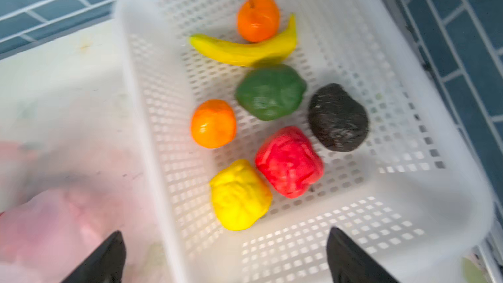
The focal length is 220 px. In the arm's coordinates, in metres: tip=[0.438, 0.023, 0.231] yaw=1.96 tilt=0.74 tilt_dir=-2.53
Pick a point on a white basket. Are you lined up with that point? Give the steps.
White basket: at (158, 88)
Spot straight below the gripper: (247, 199)
Gap right in the picture ≈ -0.108 m
Gap up in the picture ≈ 0.122 m
Picture right, in the arm's axes = (cos(yaw), sin(yaw)) = (cos(1.96), sin(1.96)) = (-0.379, 0.925)
Picture up, in the arm's axes = (-sin(yaw), cos(yaw)) = (-0.925, -0.379)
Move = gap right × picture right + gap up × picture up = -0.108 × (-0.379, 0.925) + 0.122 × (-0.925, -0.379) = (-0.072, -0.146) m
New position = tip + move = (0.438, 0.023) + (-0.072, -0.146) = (0.366, -0.123) m
Distance to move = √((-0.072)² + (-0.146)²) = 0.163 m
Lined up (within 0.02 m)? 0.163 ≥ 0.02, so no
